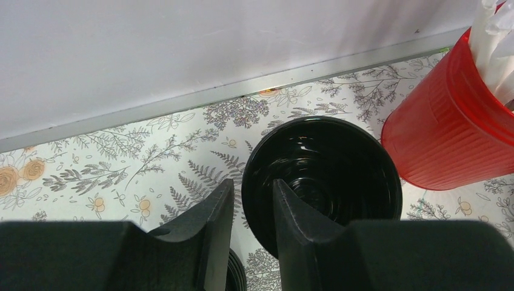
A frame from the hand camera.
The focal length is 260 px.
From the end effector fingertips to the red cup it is 15 centimeters.
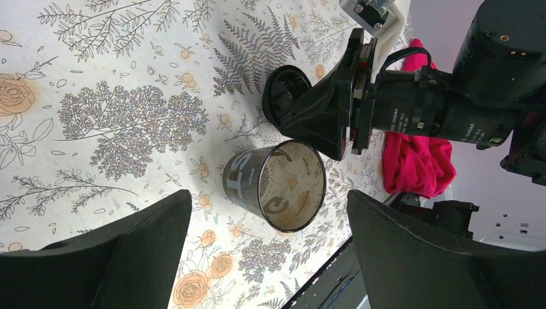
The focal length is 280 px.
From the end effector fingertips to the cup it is 18 centimeters.
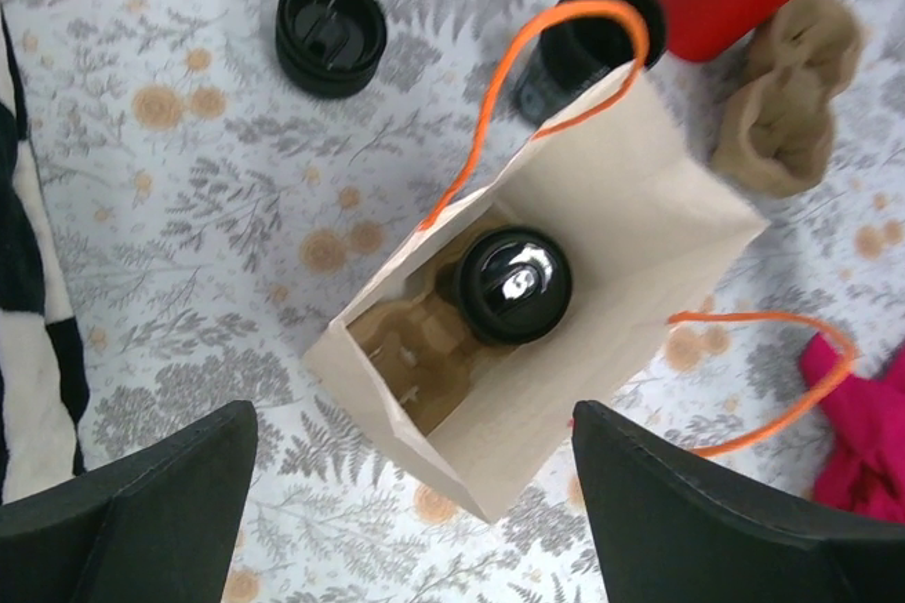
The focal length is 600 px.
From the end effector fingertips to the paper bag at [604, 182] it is 25 centimeters.
